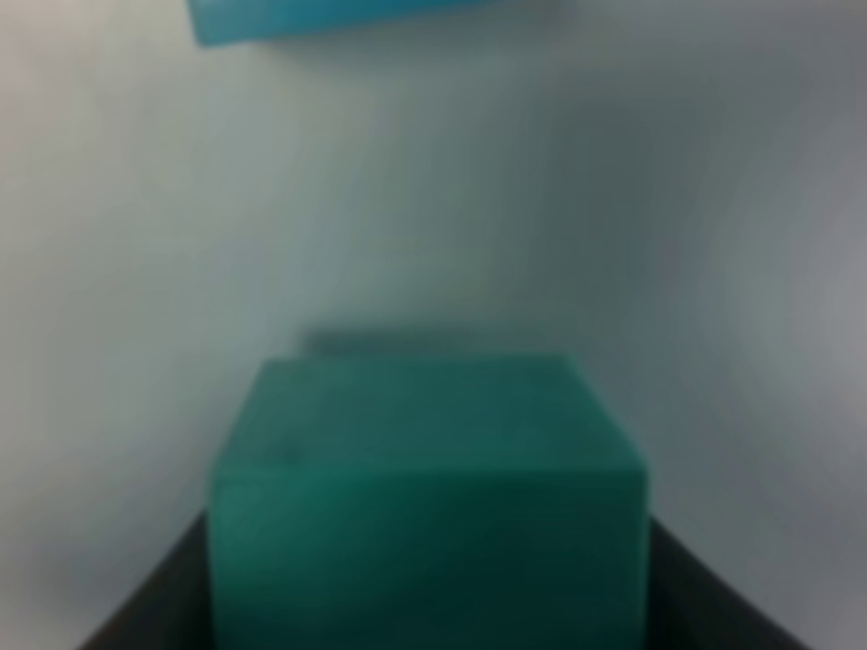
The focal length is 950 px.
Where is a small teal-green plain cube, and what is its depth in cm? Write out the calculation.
Pixel: (430, 520)
Edge pixels: (208, 523), (647, 523)
Size in the image = 647 - 208 = 439 px
Actual size: about 4.3 cm
Depth = focal length * actual size / size in the image = 950 * 4.3 / 439 = 9.3 cm
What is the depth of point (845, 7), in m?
0.13
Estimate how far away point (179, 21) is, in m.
0.12
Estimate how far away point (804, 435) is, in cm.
14.6
